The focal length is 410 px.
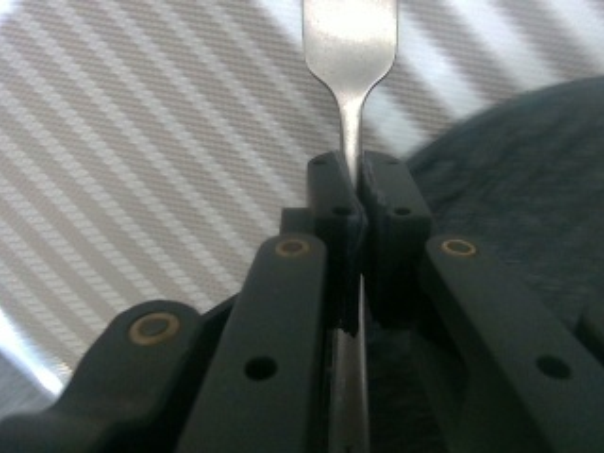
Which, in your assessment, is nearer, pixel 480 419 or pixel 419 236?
pixel 480 419

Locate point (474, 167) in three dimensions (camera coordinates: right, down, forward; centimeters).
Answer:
(5.3, -1.8, 12.1)

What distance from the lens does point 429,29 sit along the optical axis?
0.448ft

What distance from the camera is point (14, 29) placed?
15.2 centimetres

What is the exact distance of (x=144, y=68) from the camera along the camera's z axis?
0.149m

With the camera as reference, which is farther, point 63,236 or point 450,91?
point 63,236

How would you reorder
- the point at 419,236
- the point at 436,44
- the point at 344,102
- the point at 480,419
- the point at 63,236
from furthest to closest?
the point at 63,236 > the point at 436,44 > the point at 344,102 > the point at 419,236 > the point at 480,419

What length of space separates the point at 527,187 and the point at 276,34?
98 millimetres

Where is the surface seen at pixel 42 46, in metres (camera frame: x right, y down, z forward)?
(-0.093, -0.065, 0.152)

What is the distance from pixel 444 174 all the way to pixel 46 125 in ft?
0.468

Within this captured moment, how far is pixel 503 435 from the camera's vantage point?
0.052m

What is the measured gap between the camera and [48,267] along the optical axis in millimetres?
162

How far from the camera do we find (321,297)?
0.224 feet

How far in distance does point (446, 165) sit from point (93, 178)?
12.5cm

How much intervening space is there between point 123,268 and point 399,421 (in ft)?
0.375

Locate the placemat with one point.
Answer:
(116, 142)

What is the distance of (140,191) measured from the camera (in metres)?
0.155

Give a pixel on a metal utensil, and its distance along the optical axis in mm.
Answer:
(353, 57), 113 mm

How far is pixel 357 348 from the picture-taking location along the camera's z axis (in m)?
0.098

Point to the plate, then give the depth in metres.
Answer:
(587,189), 0.121 metres
